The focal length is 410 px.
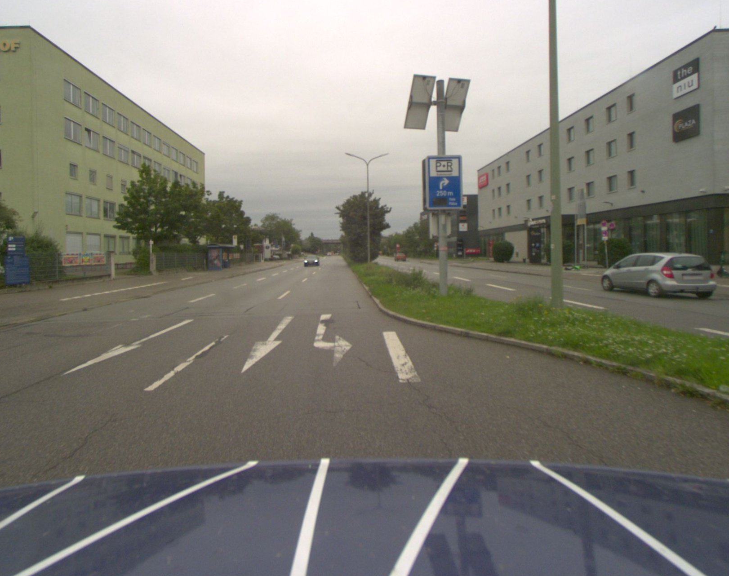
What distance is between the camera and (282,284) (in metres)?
22.8

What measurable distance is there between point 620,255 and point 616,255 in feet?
0.73

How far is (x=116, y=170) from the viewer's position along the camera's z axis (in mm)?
39292

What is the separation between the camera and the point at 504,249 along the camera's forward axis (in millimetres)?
50609

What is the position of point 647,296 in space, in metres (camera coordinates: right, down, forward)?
(10.07, 0.21, 15.92)

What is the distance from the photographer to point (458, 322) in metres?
8.59

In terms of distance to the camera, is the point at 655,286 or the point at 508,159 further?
the point at 508,159

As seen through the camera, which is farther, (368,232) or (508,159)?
(508,159)

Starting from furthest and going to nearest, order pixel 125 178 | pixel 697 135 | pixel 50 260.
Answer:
pixel 125 178 → pixel 697 135 → pixel 50 260

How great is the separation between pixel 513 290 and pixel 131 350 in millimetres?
14533

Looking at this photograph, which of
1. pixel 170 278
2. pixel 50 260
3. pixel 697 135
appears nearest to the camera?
pixel 50 260

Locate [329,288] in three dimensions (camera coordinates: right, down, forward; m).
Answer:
(-1.76, -0.04, 19.06)

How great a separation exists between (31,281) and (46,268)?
123 centimetres

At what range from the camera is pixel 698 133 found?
28.9 m

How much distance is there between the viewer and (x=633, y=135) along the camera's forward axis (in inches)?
1385

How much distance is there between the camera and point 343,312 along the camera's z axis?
11.0m

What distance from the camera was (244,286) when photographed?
2198 centimetres

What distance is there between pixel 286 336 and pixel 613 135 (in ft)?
130

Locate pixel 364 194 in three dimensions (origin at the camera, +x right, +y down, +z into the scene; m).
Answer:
(-0.22, -10.31, 44.17)

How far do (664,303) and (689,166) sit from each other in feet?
73.0

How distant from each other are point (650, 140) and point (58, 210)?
47564mm

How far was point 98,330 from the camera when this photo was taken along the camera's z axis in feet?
31.7

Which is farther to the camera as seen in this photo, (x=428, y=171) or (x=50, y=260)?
(x=50, y=260)
